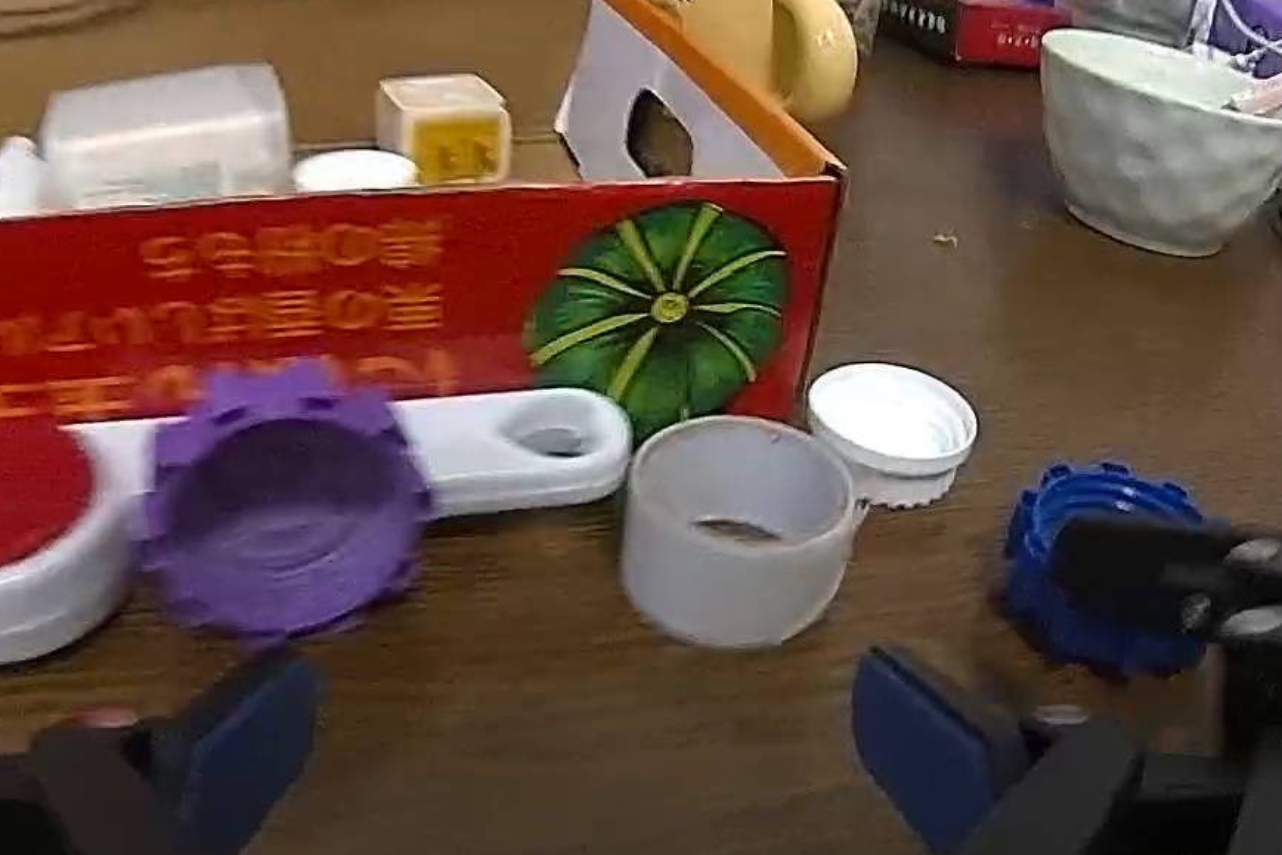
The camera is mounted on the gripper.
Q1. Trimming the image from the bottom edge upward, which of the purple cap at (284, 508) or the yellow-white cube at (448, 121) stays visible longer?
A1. the yellow-white cube

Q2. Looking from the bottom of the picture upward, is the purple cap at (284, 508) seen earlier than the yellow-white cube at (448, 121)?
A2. yes

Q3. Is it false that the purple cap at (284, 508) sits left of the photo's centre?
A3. no

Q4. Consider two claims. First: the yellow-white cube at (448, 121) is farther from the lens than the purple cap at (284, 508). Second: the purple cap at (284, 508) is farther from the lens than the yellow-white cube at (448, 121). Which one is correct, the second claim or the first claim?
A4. the first claim

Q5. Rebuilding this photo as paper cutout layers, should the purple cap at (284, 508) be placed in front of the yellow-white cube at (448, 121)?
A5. yes

